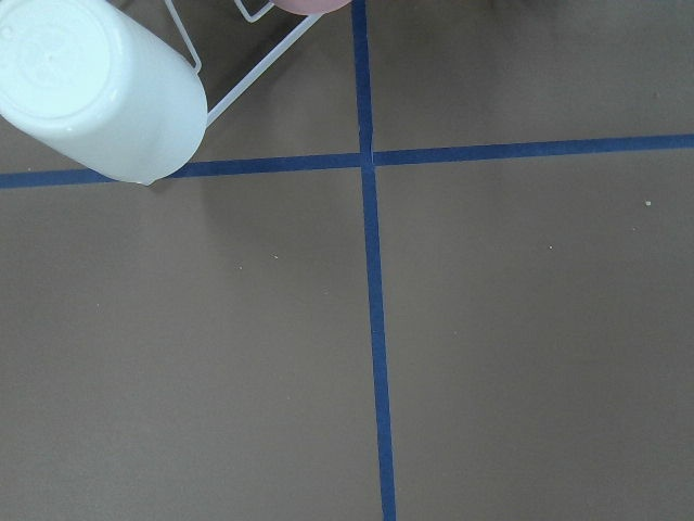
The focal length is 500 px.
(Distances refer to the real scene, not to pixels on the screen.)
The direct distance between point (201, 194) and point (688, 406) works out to 37.7 cm.
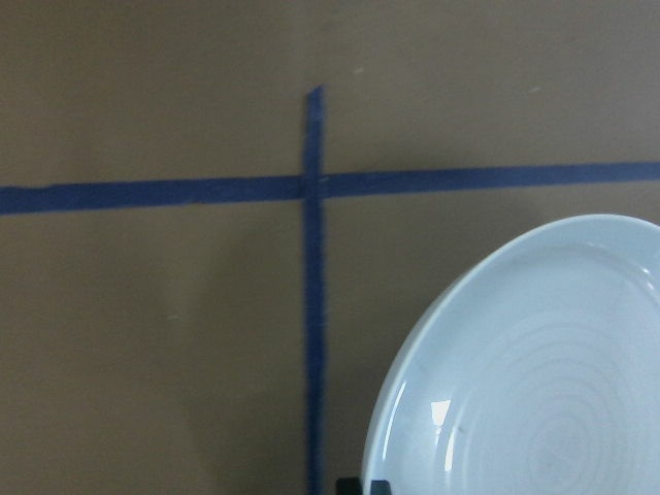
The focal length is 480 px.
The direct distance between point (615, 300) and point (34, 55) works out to 24.5 cm.
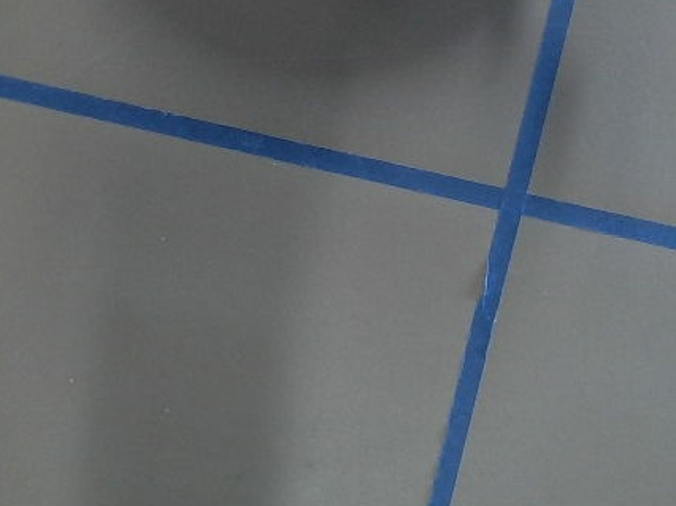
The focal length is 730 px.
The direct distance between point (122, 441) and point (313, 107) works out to 17.6 cm.
